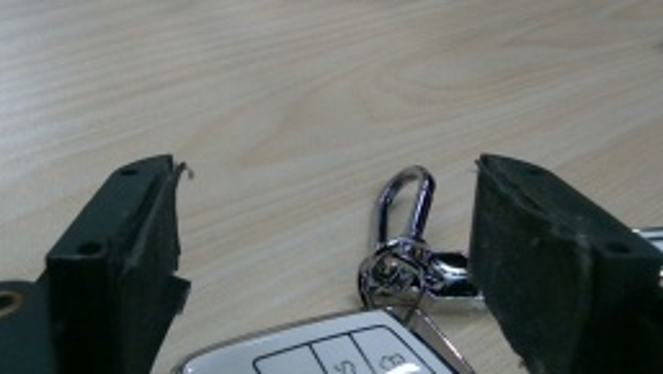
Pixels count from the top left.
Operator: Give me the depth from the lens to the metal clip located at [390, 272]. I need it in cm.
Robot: 15.1 centimeters
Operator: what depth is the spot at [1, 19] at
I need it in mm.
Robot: 220 millimeters
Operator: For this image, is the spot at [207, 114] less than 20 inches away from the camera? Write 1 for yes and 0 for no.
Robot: 1
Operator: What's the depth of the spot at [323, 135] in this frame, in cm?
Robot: 20.5 centimeters
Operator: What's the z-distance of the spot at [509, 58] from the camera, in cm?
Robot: 26.7 centimeters
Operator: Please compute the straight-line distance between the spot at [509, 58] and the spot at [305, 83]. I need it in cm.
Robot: 10.4 centimeters
